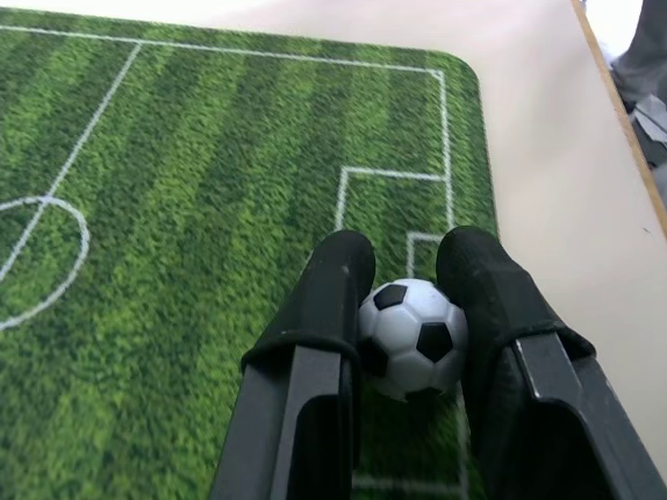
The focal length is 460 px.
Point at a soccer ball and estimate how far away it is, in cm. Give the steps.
Pixel: (411, 327)
Edges: (412, 279), (412, 398)
Apparent size = 398 − 279 = 119 px
Real size ≈ 2.0 cm
Distance from the camera = focal length × real size / apparent size = 460 × 2.0 / 119 = 7.7 cm
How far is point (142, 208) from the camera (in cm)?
12.5
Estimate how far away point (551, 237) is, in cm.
12.5
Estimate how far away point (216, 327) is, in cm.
10.6
